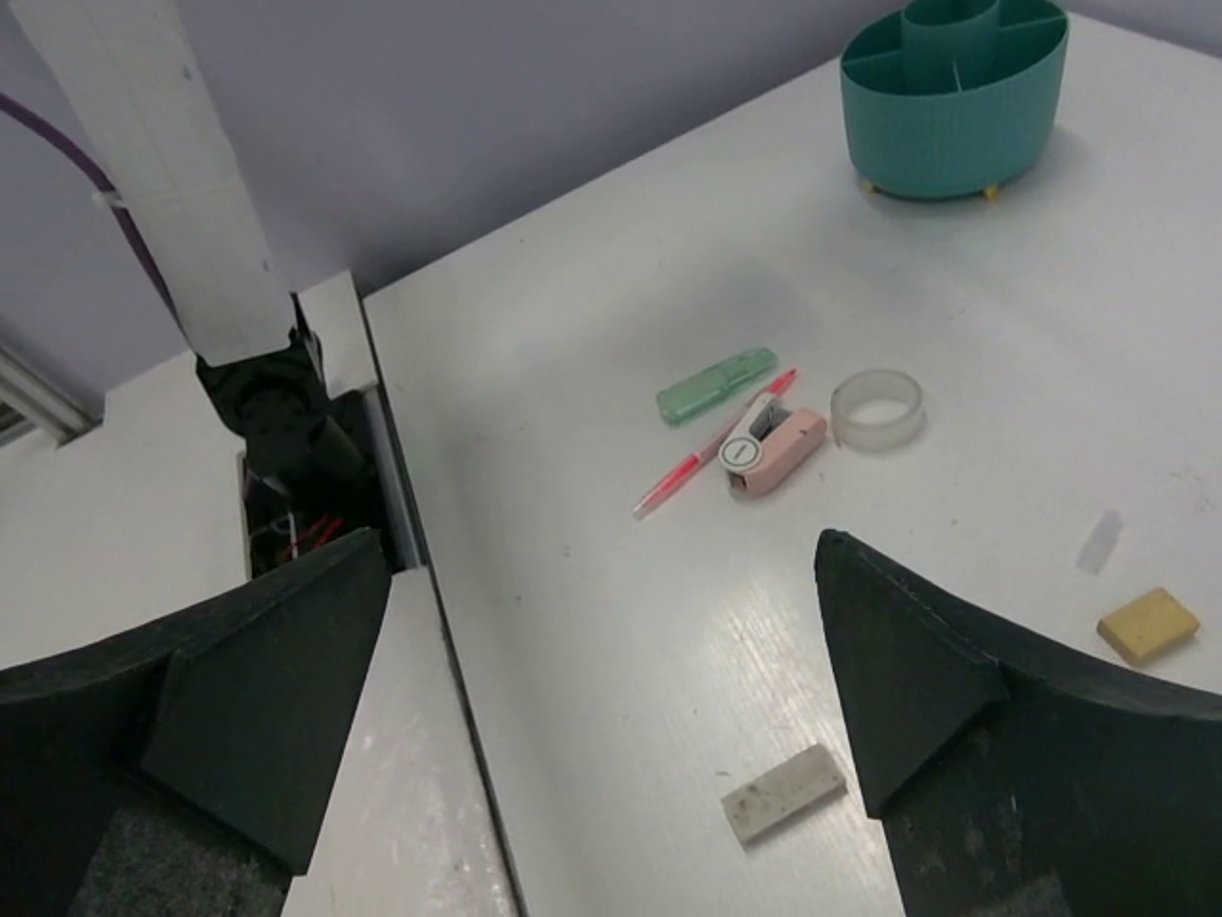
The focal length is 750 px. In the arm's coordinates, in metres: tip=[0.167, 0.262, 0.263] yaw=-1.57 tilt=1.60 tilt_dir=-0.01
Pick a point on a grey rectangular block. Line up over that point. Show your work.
Grey rectangular block: at (783, 795)
Going straight down, the gripper lands at: (778, 859)
Gap right in the picture: about 0.007 m
Gap up in the picture: about 0.023 m
Picture right, in the arm's axes = (cos(yaw), sin(yaw)) = (cos(-1.57), sin(-1.57)) = (0.001, -1.000)
Picture up, in the arm's axes = (-sin(yaw), cos(yaw)) = (1.000, 0.001)
Move = gap right * picture right + gap up * picture up = 0.007 * (0.001, -1.000) + 0.023 * (1.000, 0.001) = (0.023, -0.007) m
Target = tip + move = (0.167, 0.262) + (0.023, -0.007) = (0.190, 0.255) m
Length of the move = sqrt(0.023^2 + (-0.007)^2) = 0.024 m
Lined up already (within 0.02 m)? 0.024 >= 0.02, so no
